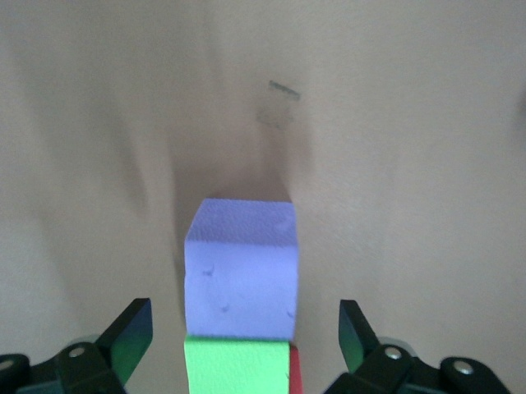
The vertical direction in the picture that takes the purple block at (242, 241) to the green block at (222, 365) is down.
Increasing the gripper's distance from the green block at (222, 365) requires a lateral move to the right.
